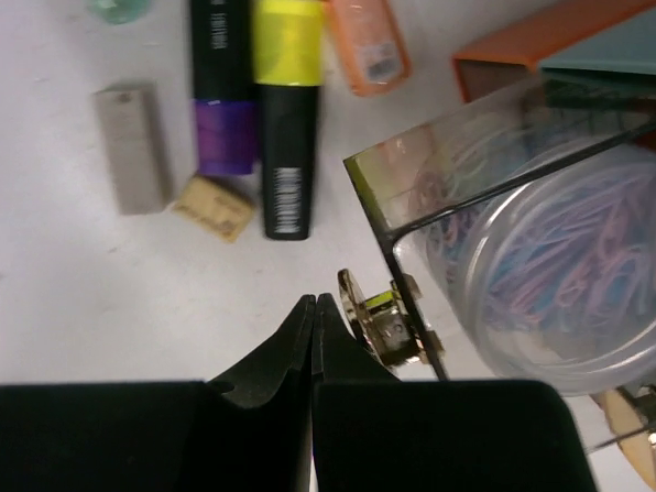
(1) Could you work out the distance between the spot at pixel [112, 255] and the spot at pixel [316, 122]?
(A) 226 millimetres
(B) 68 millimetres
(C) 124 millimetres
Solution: C
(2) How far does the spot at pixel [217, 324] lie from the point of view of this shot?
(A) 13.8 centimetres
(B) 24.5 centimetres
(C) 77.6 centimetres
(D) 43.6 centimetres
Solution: B
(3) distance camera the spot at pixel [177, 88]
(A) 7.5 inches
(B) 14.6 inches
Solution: A
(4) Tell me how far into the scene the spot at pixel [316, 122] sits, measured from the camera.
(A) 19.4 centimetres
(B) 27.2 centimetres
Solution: A
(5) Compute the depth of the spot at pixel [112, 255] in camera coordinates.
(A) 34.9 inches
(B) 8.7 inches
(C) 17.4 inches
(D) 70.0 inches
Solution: B
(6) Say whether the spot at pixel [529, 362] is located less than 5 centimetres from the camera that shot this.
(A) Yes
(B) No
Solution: B
